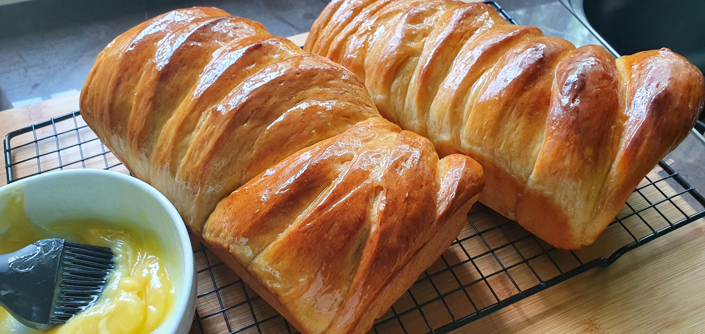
Input: Looking at the picture, what's the actual width of the golden brown bread crust @ x=222, y=84? Round it.
Output: About 4 inches
Input: How far is the golden brown bread crust @ x=222, y=84 located from the black brush bristles @ x=80, y=279? Round it.
Output: About 4 inches
